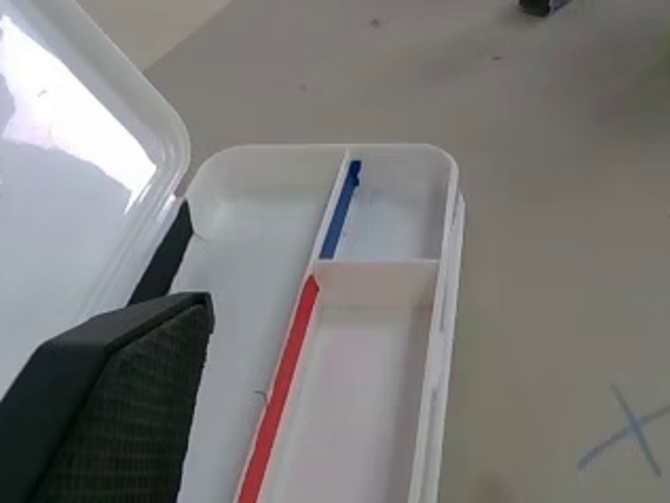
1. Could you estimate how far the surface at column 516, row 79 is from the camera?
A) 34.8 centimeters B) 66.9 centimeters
A
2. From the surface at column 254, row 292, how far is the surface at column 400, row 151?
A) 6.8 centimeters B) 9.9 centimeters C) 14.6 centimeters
A
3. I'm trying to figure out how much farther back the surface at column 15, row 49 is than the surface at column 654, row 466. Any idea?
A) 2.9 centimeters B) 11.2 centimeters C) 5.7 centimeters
C
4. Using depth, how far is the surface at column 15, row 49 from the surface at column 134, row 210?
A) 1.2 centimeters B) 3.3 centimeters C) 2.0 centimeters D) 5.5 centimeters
D
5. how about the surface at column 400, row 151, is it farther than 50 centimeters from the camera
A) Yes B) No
B
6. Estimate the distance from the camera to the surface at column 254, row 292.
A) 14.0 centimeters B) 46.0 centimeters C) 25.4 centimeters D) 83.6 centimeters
C
